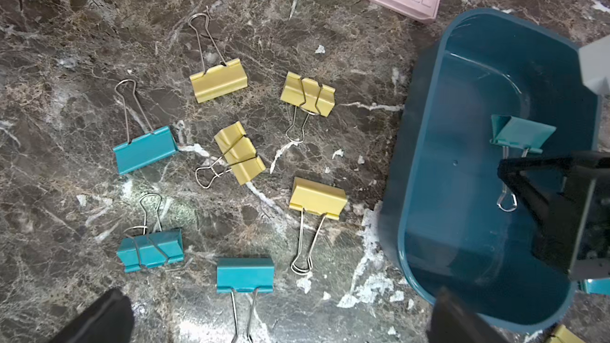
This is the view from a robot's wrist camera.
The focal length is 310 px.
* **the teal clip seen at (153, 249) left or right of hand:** left
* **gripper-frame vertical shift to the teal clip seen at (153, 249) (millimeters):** down: 118
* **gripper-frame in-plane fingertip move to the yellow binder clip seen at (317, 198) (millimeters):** right: 37, down: 98
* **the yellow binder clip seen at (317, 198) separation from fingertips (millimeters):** 201
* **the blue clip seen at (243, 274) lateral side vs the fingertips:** left
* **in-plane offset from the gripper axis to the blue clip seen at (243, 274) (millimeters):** left: 31, down: 147
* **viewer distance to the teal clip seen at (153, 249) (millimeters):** 267
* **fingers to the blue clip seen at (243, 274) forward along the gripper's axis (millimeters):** 133
